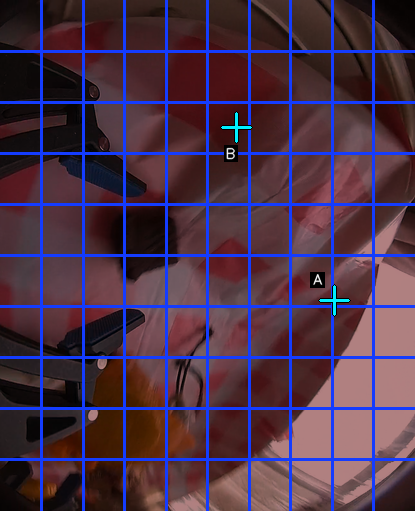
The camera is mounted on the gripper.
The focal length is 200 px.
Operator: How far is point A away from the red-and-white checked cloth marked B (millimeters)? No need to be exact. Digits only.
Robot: 309
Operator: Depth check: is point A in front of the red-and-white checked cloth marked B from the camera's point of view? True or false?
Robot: False
